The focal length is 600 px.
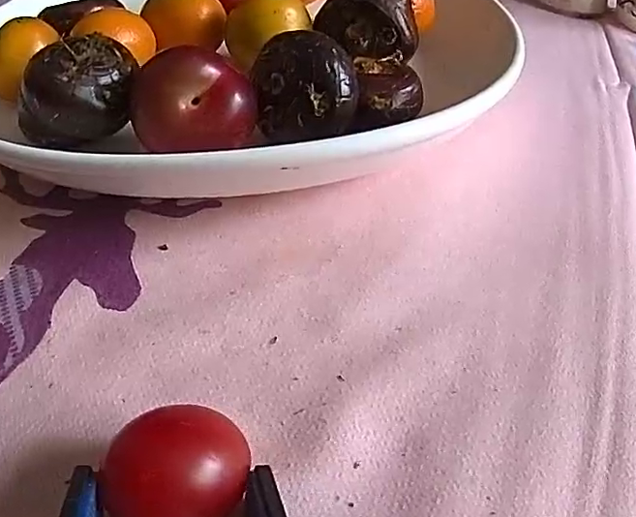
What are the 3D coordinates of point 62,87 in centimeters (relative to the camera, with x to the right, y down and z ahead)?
(-8.0, -5.8, 17.6)

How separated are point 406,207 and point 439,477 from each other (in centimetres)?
9.5

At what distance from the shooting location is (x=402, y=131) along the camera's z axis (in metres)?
0.17

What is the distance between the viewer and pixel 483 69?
22.7cm

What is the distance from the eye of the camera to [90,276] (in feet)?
0.57

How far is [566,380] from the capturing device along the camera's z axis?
14.9cm

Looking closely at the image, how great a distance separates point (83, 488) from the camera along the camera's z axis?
0.329 feet

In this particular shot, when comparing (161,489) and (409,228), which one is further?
(409,228)

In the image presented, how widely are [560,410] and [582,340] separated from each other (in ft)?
0.09

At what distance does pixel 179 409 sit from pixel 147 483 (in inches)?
0.70

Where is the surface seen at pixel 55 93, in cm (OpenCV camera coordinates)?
(-8.2, -5.6, 17.6)

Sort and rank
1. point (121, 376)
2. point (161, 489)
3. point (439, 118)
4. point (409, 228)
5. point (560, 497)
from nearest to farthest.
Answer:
point (161, 489) < point (560, 497) < point (121, 376) < point (439, 118) < point (409, 228)

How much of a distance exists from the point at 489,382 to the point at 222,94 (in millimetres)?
113

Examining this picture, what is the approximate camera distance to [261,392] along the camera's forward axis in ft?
0.48

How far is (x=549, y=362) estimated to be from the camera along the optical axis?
154 millimetres

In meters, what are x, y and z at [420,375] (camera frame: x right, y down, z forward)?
(0.027, 0.029, 0.151)

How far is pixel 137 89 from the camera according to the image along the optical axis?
0.18 m

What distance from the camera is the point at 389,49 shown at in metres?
0.23

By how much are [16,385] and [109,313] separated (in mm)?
34

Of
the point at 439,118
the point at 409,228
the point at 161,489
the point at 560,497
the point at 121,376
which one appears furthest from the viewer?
the point at 409,228

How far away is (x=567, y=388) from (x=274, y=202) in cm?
11.0

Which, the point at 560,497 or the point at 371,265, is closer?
the point at 560,497

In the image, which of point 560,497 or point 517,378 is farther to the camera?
point 517,378
